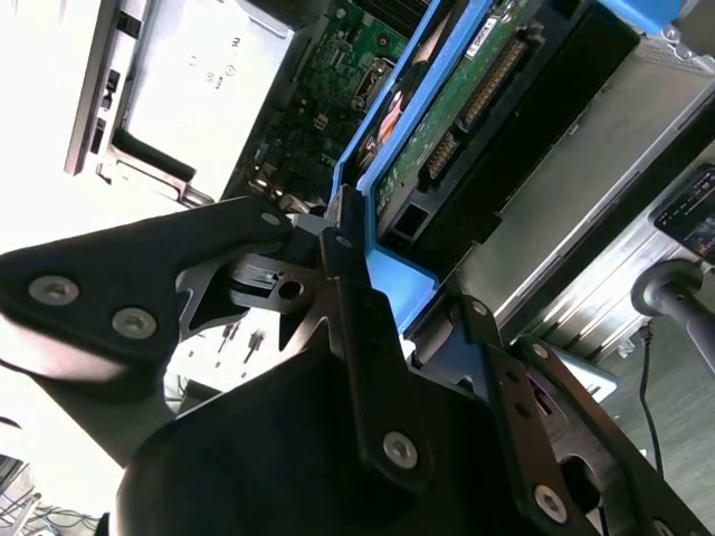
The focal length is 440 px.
Question: Which of the spot at (173, 262) and the spot at (535, 305) is the camera farther from?
(A) the spot at (173, 262)
(B) the spot at (535, 305)
Answer: (B)

Question: checking depth order, the spot at (146, 180) or the spot at (363, 173) nearer the camera?
(A) the spot at (363, 173)
(B) the spot at (146, 180)
Answer: (A)

Question: Find the depth of the spot at (200, 187).
(A) 20.5 centimetres
(B) 49.0 centimetres
(C) 31.7 centimetres
(D) 75.7 centimetres
Answer: (C)

